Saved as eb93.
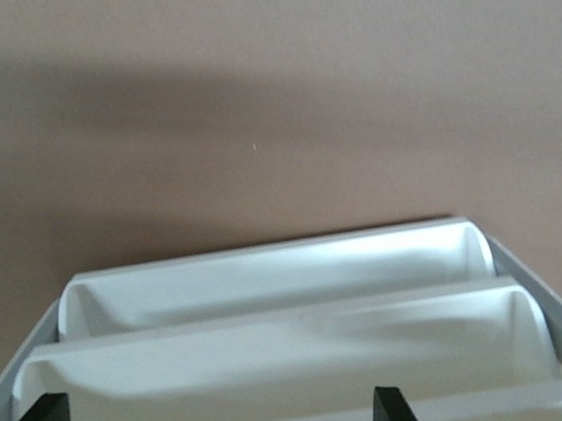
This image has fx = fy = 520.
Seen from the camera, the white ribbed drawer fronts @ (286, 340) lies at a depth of 254 mm.
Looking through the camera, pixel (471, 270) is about 306 mm away.
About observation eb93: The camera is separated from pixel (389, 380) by 257 mm.
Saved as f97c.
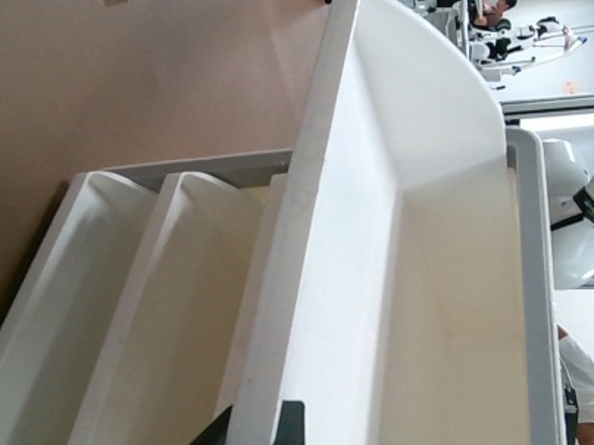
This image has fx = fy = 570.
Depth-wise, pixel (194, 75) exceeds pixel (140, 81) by 82 mm.
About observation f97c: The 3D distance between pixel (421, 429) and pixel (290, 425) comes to 147 mm.
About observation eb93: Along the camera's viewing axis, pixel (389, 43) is 289 mm out.
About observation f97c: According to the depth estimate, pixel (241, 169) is 336 mm from the camera.
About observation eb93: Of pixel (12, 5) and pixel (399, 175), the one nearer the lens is pixel (12, 5).
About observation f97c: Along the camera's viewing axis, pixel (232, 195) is 341 mm out.
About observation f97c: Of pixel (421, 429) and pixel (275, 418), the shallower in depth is pixel (275, 418).
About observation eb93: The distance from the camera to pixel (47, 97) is 287 mm.
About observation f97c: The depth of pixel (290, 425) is 144 mm.
